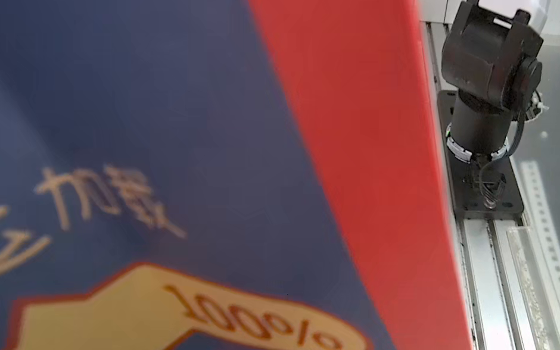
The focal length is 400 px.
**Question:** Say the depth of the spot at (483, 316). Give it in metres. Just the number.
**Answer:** 0.286

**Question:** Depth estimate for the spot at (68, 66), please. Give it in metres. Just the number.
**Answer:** 0.056

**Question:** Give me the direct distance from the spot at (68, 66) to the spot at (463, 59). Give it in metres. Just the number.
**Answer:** 0.339

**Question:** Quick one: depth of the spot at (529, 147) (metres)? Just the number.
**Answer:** 0.404

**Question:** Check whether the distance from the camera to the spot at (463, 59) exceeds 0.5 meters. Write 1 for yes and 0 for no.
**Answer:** 0

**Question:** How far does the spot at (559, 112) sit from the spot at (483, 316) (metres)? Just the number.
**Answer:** 0.308

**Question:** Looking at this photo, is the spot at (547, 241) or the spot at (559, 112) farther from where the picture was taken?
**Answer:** spot at (559, 112)

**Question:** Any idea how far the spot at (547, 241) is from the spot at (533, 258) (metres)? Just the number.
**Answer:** 0.026

